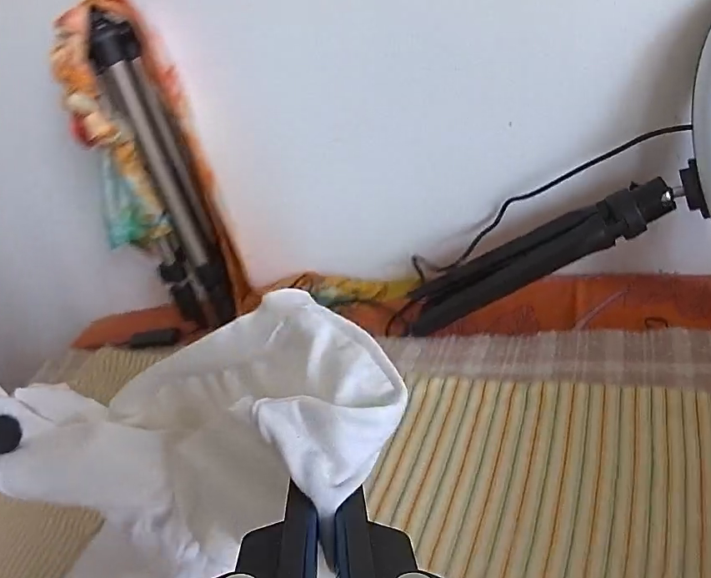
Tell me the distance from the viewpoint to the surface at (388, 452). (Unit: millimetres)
about 280 mm
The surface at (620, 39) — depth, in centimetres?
about 27 cm
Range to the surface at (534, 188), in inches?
about 14 in
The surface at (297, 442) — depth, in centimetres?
about 12 cm
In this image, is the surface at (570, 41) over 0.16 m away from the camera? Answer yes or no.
yes
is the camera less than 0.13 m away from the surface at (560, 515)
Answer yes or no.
no
